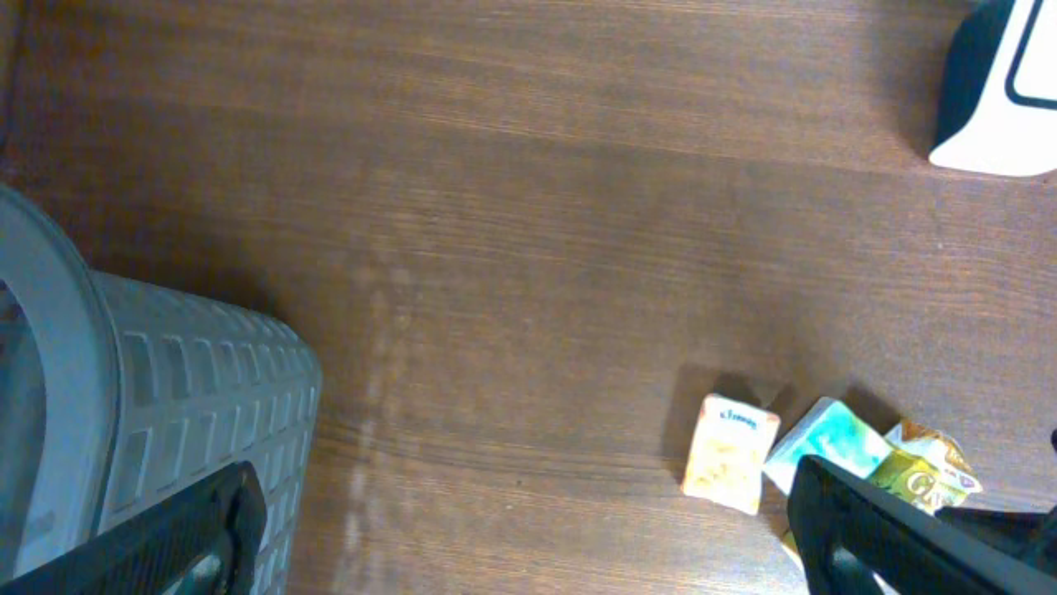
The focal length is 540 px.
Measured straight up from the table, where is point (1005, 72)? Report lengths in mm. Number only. 73
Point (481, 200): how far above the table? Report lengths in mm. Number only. 0
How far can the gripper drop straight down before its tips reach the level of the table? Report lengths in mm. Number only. 331
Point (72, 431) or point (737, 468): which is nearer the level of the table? point (737, 468)
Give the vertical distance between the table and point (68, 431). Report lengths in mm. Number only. 268
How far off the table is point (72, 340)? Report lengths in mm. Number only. 267
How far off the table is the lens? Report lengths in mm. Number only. 429
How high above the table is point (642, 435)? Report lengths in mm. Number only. 0
